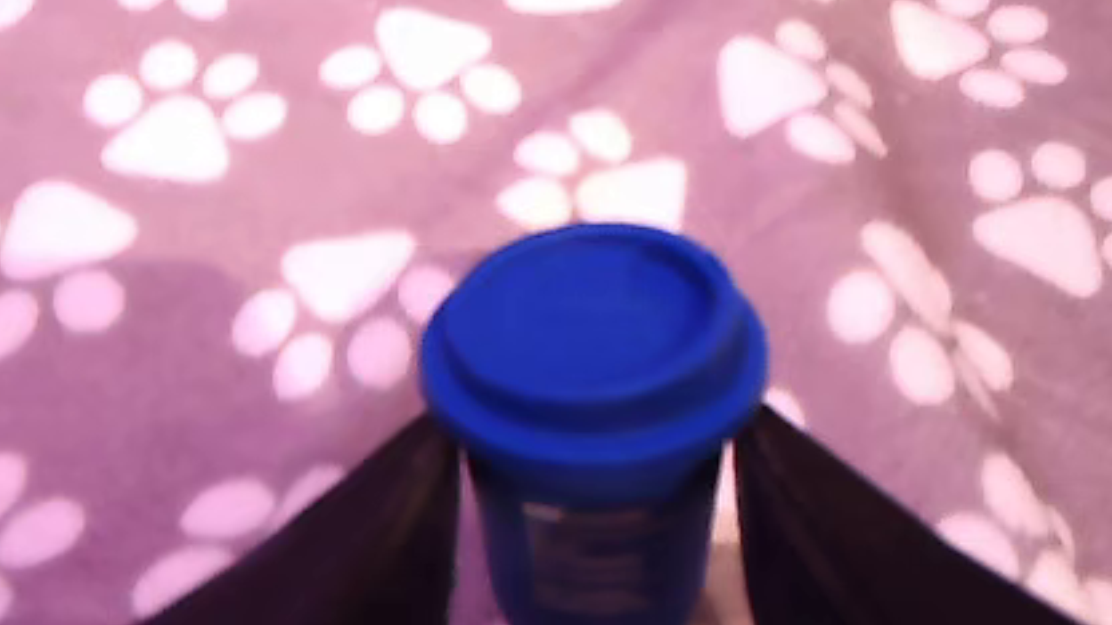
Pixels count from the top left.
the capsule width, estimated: 3.0 centimetres
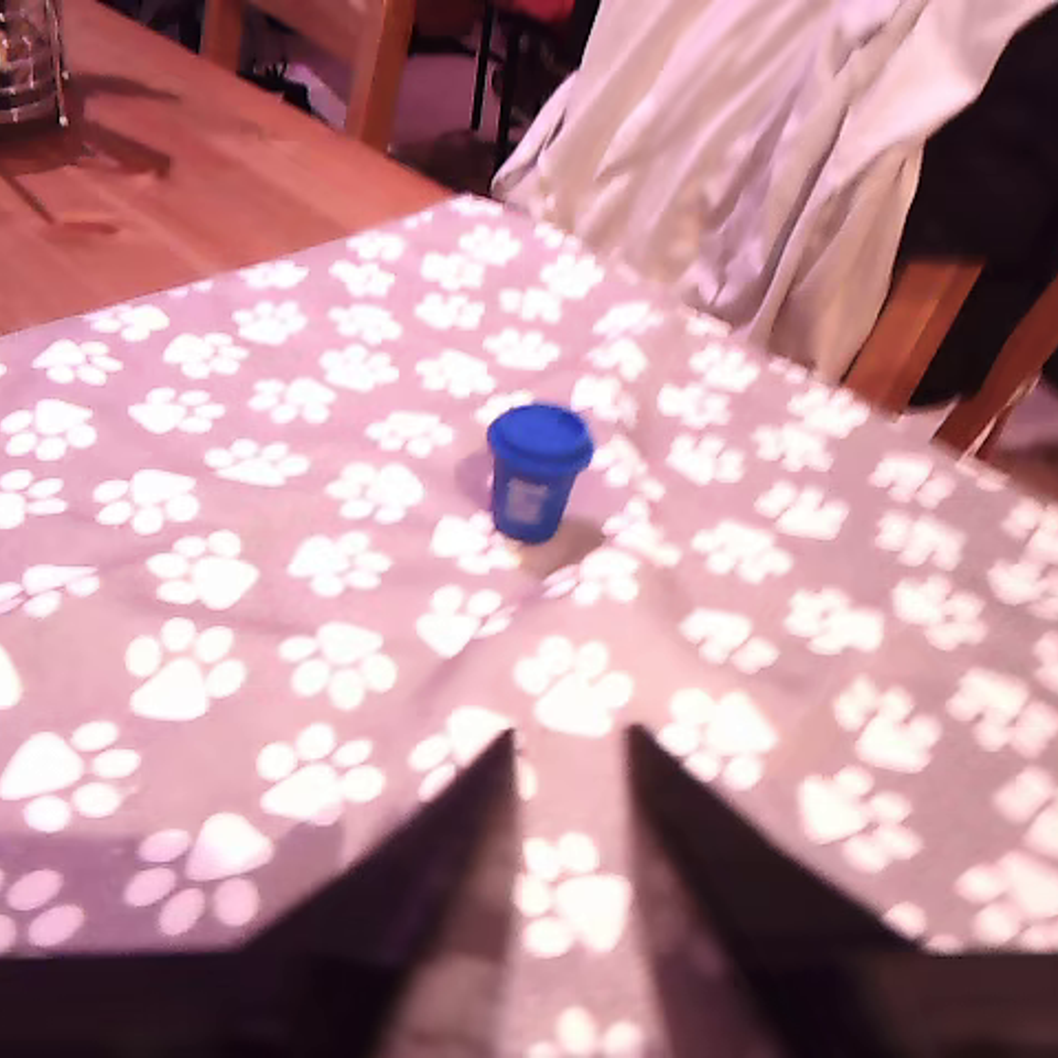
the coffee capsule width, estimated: 2.9 centimetres
